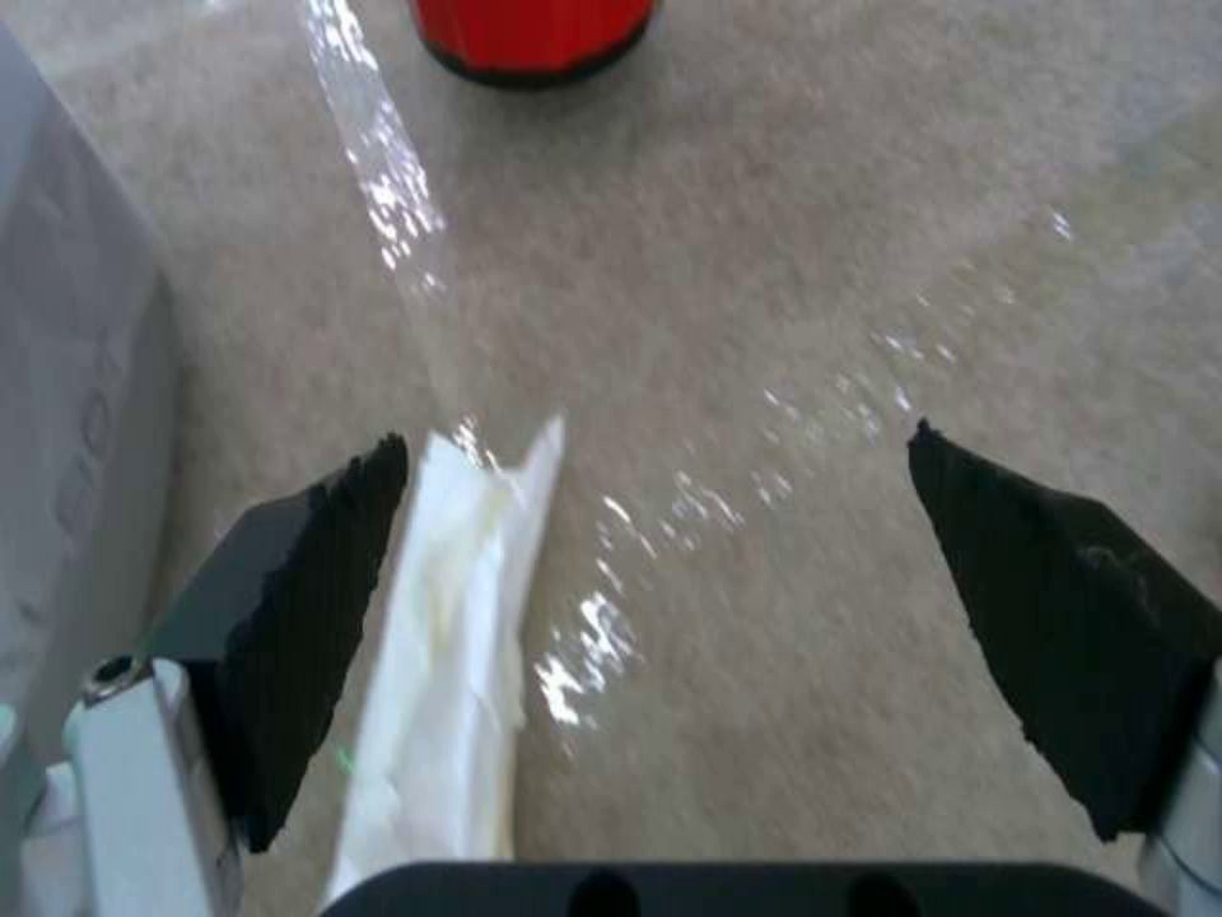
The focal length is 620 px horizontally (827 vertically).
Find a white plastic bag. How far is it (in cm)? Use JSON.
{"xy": [430, 791], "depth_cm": 21.6}
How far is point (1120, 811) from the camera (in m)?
0.077
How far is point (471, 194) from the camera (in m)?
0.399
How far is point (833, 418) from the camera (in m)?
0.304
